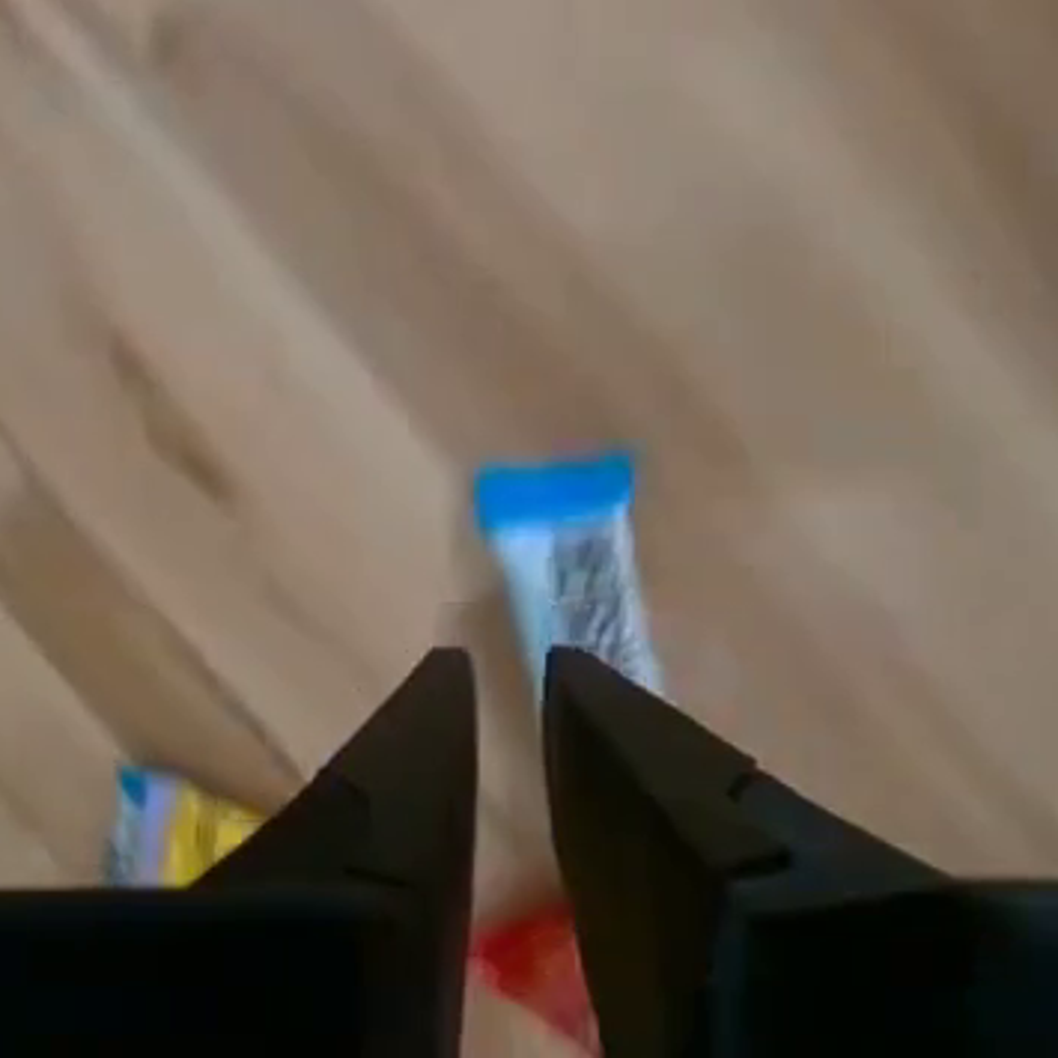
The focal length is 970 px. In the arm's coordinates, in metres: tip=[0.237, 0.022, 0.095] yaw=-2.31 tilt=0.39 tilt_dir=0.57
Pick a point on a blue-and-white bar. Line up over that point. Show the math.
Blue-and-white bar: pixel (564, 570)
Spot straight below the gripper: (662, 492)
Gap right in the image ≈ -0.018 m
Gap up in the image ≈ -0.015 m
Image right, in the arm's axes = (cos(yaw), sin(yaw)) = (cos(-2.31), sin(-2.31)) = (-0.674, -0.739)
Image up, in the arm's axes = (-sin(yaw), cos(yaw)) = (0.739, -0.674)
Move = gap right · image right + gap up · image up = -0.018 · (-0.674, -0.739) + (-0.015) · (0.739, -0.674) = (0.001, 0.023) m
New position = tip + move = (0.237, 0.022) + (0.001, 0.023) = (0.238, 0.045) m
Length of the move = √(0.001² + 0.023²) = 0.023 m
Lined up before moving (within 0.02 m)? 0.023 ≥ 0.02, so no
